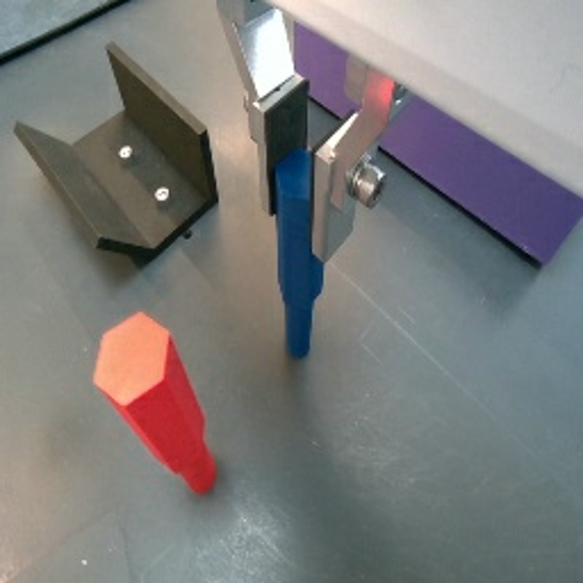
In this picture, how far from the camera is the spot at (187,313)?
22.6 centimeters or so.
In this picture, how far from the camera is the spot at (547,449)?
18.7 centimeters or so.
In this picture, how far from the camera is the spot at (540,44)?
5.5 centimeters or so.
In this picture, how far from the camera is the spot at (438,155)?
25.1 centimeters or so.
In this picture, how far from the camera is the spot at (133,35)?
37.6 centimeters or so.
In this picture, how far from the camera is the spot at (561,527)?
17.1 centimeters or so.
